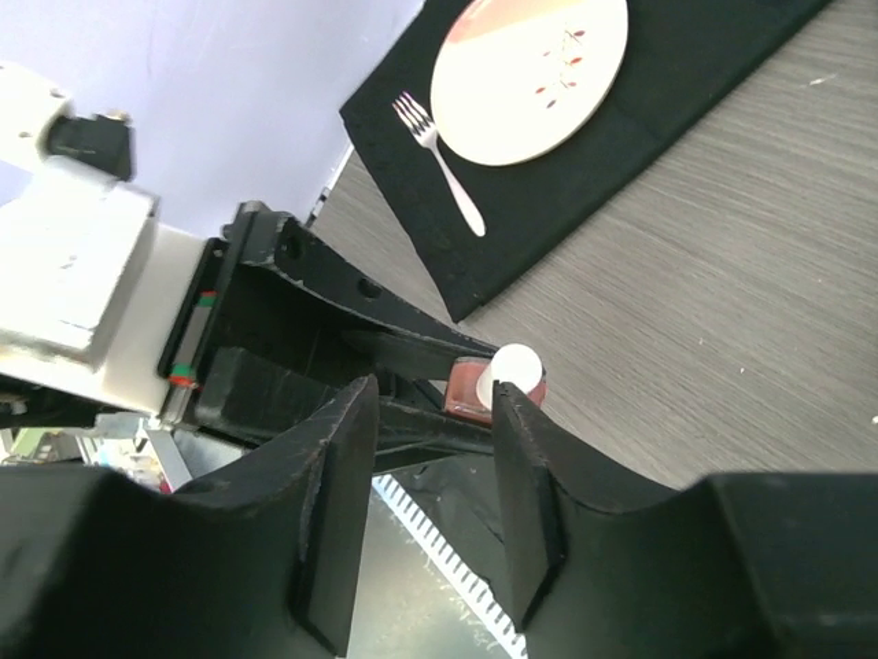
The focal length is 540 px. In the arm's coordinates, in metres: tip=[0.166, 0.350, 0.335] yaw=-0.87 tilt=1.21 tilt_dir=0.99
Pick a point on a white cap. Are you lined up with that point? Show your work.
White cap: pixel (516, 364)
Spot straight below the gripper: (690, 436)
Offset right in the image ≈ 0.014 m (measured parallel to the ground, though from here the point appears left of the landing spot)
Offset up in the image ≈ 0.010 m
Image right, in the arm's axes = (cos(yaw), sin(yaw)) = (cos(-0.87), sin(-0.87)) = (0.645, -0.764)
Image up, in the arm's axes = (-sin(yaw), cos(yaw)) = (0.764, 0.645)
Move = offset right × image right + offset up × image up = 0.014 × (0.645, -0.764) + 0.010 × (0.764, 0.645) = (0.017, -0.004) m
Target = tip + move = (0.166, 0.350) + (0.017, -0.004) = (0.183, 0.346) m
Length of the move = √(0.017² + (-0.004)²) = 0.017 m
Lined up (within 0.02 m)? 0.017 < 0.02, so yes
